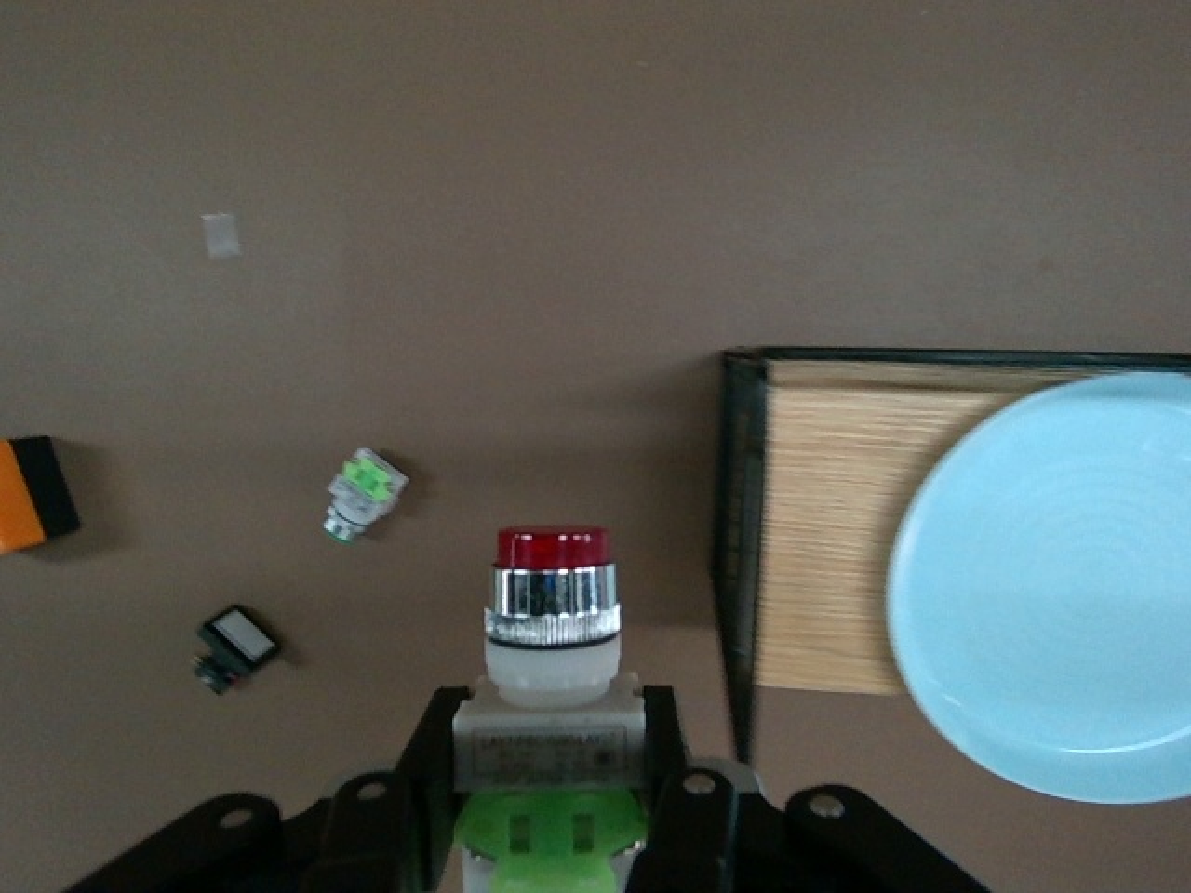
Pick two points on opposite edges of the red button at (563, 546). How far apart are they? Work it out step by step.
True size ≈ 2.3 cm
Edge pixels: (499, 549), (608, 545)
Apparent size = √((608 - 499)² + (549 - 545)²) = 109 px
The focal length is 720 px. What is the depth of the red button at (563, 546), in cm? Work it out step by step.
Distance = focal length × true size / apparent size = 720 × 2.3 / 109 = 15.2 cm
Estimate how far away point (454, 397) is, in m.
0.501
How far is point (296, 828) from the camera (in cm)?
11.5
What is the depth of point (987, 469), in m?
0.304
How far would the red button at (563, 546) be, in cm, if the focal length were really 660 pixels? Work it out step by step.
Distance = focal length × true size / apparent size = 660 × 2.3 / 109 = 13.9 cm
